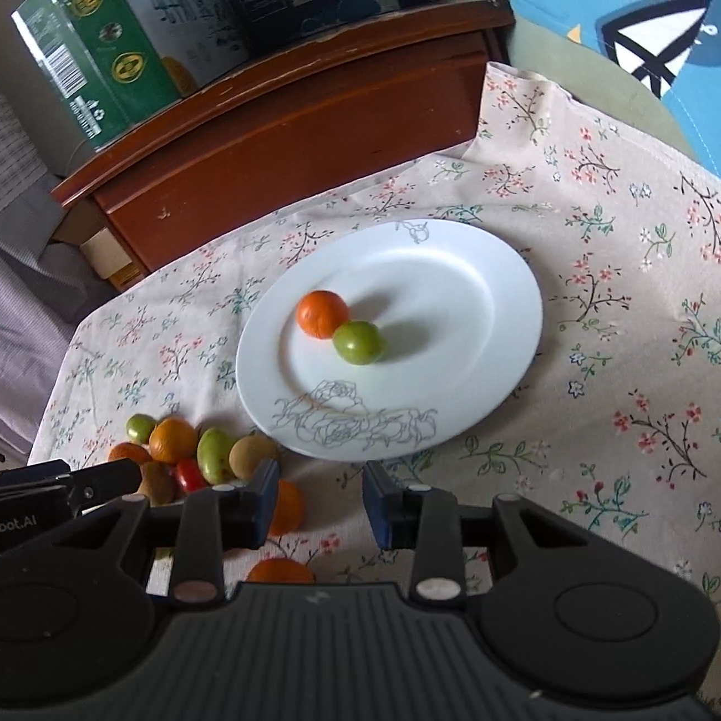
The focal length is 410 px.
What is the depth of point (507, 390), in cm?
19.0
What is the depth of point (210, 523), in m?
0.08
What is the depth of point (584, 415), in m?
0.18
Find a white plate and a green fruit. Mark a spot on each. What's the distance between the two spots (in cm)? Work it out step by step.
White plate: at (452, 299), depth ≈ 25.5 cm
Green fruit: at (360, 344), depth ≈ 23.5 cm
Gap across the image ≈ 7.1 cm
Depth gap = 25.5 - 23.5 = 2.0 cm
Straight-line distance = √(gap across the image² + depth gap²) = √(7.1² + 2.0²) = 7.4 cm
